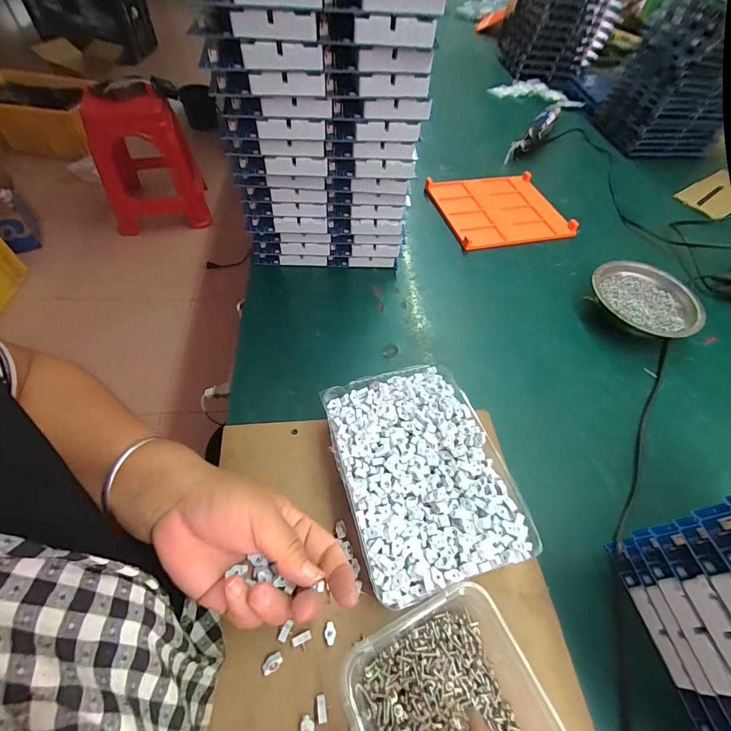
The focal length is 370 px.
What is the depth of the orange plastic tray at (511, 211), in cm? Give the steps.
Edge pixels: (425, 180), (578, 226)
True span ≈ 26.2 cm
Span in the image = √((578 - 425)² + (226 - 180)²) = 160 px
Depth = focal length × true span / span in the image = 370 × 26.2 / 160 = 60.6 cm
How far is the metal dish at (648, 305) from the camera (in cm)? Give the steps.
Edge pixels: (596, 268), (699, 331)
True span ≈ 15.6 cm
Span in the image = √((699 - 596)² + (331 - 268)²) = 121 px
Depth = focal length × true span / span in the image = 370 × 15.6 / 121 = 47.7 cm
